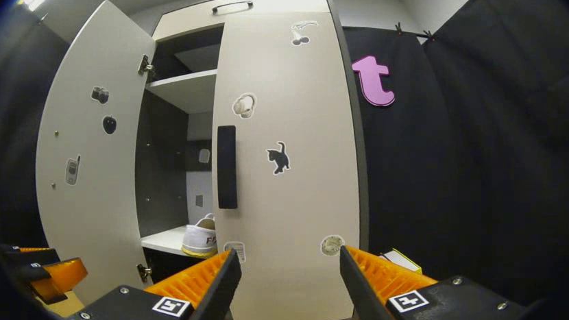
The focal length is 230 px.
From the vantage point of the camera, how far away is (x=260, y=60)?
40.6cm

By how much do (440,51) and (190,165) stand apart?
1267 mm

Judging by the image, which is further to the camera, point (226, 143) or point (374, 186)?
point (374, 186)

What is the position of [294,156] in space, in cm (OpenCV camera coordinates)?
(1.7, -0.7, 37.6)

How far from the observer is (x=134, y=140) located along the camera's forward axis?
44.5cm

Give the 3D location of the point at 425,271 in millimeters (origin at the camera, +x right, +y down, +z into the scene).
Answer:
(592, 548, 670)

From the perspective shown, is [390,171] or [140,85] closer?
[140,85]

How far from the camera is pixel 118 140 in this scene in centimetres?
38.9

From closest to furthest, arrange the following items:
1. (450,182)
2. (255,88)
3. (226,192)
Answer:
(226,192) → (255,88) → (450,182)

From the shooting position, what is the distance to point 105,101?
332 millimetres

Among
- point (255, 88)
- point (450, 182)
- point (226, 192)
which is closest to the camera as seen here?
point (226, 192)

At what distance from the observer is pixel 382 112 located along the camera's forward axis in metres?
0.82

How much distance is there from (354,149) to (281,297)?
0.35 m

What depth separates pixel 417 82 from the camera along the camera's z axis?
2.642 feet

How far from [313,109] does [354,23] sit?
1506mm

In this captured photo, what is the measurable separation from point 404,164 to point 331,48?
61.1cm

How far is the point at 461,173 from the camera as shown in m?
0.69

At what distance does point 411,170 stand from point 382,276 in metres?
0.81

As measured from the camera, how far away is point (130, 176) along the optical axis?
431mm

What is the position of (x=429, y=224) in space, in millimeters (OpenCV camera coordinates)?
(582, 306, 709)

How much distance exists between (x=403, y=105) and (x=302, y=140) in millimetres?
683

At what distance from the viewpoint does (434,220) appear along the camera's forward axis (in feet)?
2.31

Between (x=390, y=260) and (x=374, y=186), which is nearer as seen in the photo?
(x=390, y=260)
